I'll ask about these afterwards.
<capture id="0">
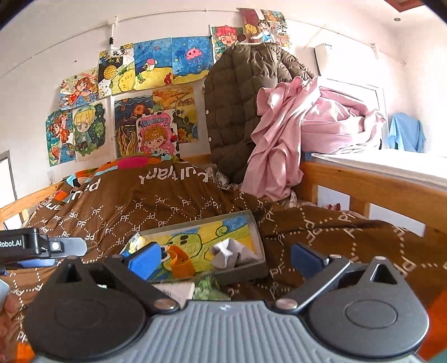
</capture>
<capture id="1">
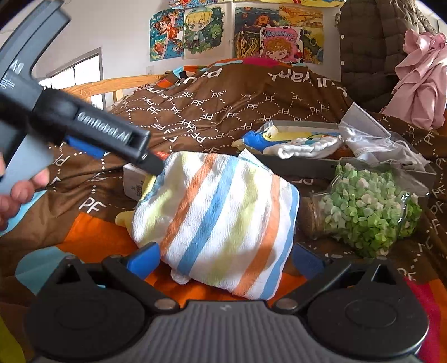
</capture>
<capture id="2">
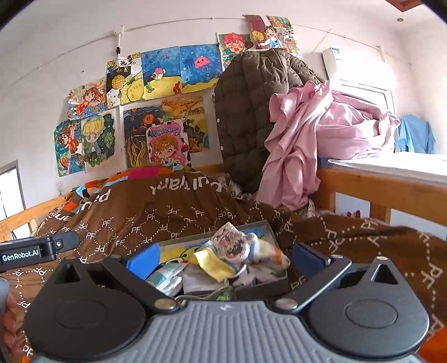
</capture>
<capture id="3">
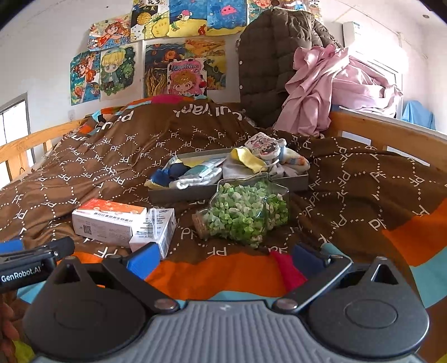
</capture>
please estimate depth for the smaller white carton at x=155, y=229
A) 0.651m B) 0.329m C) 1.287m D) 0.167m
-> B)
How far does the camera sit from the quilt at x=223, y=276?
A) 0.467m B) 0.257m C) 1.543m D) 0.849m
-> B)
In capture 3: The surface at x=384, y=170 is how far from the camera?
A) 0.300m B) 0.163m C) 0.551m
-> A)
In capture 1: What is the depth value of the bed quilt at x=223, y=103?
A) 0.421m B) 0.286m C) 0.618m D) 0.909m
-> C)
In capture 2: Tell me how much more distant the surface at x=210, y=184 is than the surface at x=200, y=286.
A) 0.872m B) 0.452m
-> B)
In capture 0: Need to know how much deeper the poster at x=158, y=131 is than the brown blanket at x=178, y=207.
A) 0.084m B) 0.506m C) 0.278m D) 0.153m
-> B)
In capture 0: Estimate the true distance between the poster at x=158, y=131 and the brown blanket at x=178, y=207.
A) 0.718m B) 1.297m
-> A)
